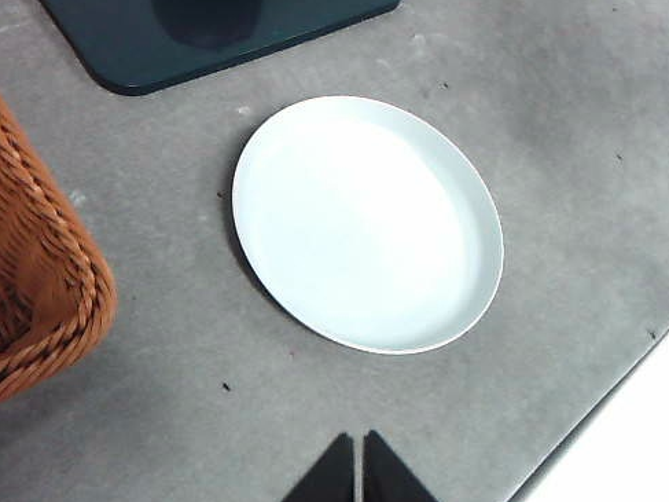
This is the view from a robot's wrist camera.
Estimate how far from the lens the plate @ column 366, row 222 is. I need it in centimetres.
About 41.9 cm from the camera.
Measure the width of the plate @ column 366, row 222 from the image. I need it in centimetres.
I'd put it at 18.9 cm.
